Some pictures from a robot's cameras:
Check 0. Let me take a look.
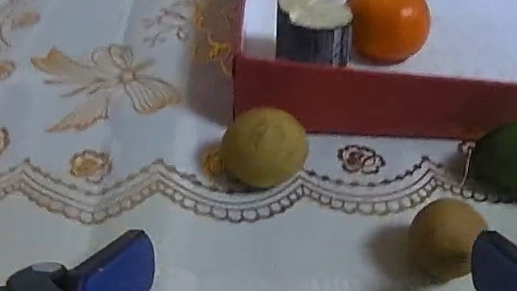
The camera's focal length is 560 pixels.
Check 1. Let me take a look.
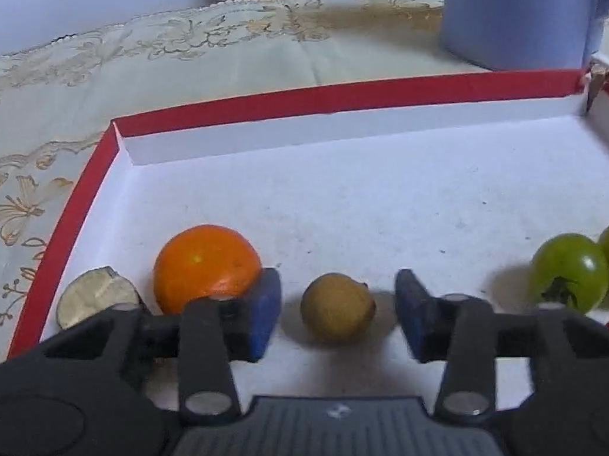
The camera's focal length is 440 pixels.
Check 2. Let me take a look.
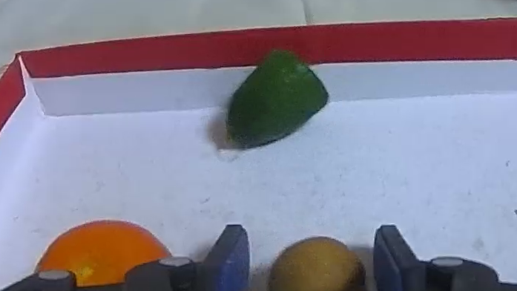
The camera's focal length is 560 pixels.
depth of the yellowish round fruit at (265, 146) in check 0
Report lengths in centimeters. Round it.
18 centimetres
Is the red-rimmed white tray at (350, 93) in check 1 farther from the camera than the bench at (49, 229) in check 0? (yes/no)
yes
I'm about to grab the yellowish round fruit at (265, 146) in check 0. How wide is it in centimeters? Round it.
3 centimetres
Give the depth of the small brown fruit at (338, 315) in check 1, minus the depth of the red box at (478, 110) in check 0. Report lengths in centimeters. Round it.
-7 centimetres
